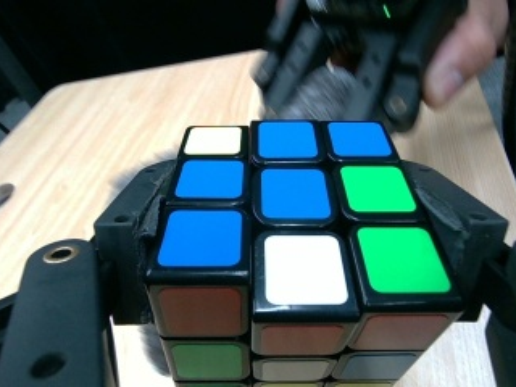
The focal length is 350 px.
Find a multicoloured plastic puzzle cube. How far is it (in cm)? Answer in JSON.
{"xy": [302, 289], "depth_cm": 6.7}
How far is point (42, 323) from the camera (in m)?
0.05
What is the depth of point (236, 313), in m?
0.07
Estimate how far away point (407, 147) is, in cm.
29.2
